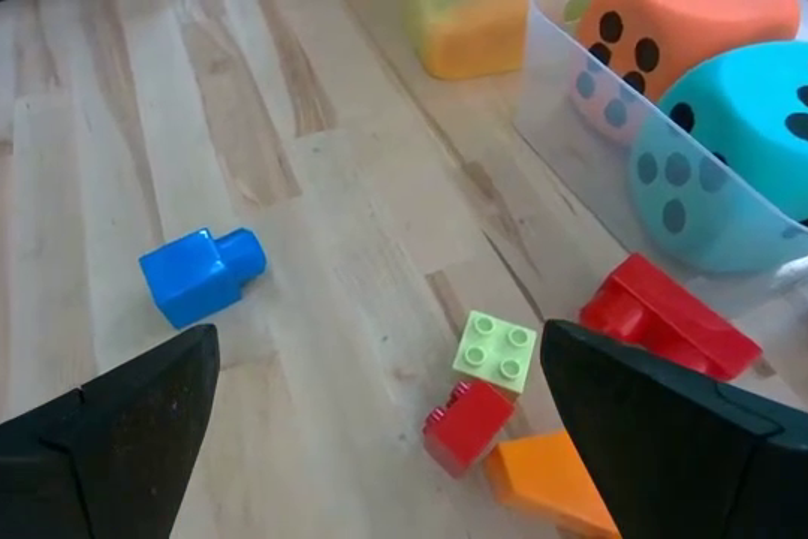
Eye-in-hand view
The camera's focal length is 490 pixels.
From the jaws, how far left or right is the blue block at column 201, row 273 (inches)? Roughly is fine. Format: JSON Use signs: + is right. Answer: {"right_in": -3}
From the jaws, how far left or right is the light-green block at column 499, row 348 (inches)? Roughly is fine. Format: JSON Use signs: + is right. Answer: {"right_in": 2}
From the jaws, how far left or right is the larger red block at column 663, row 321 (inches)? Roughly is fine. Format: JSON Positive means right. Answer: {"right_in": 5}
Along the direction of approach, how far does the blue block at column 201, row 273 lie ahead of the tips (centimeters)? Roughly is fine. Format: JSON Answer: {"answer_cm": 13}
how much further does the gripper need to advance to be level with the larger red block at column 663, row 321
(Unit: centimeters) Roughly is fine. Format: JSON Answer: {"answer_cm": 10}
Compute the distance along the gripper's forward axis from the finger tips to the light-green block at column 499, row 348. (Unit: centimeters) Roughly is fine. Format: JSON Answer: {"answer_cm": 10}
